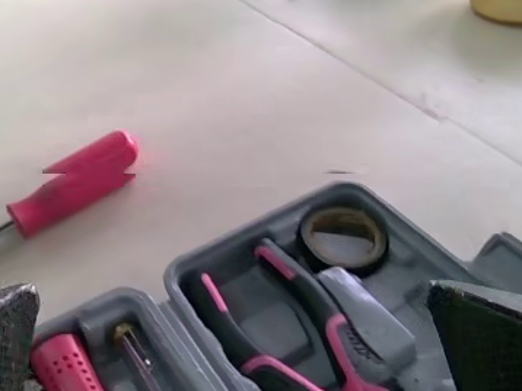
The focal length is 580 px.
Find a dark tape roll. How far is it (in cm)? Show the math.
Position in the image: (349, 221)
Edge pixels: (299, 240), (388, 240)
Span in the image = 388 − 299 = 89 px
True span ≈ 4.3 cm
Distance from the camera = focal length × true span ÷ span in the image = 580 × 4.3 ÷ 89 = 28.0 cm
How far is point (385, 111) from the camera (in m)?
0.367
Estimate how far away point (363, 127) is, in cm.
35.7
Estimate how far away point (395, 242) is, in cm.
28.0
